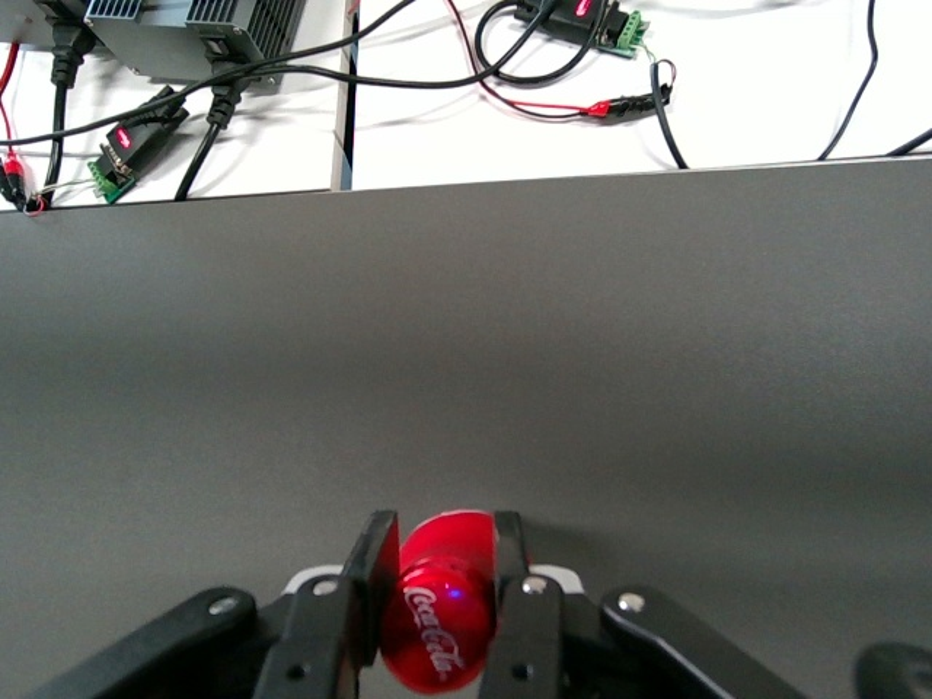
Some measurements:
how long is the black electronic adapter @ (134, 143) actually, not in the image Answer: Best guess, 7.4 centimeters.
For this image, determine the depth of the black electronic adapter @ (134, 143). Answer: Approximately 37.6 centimeters.
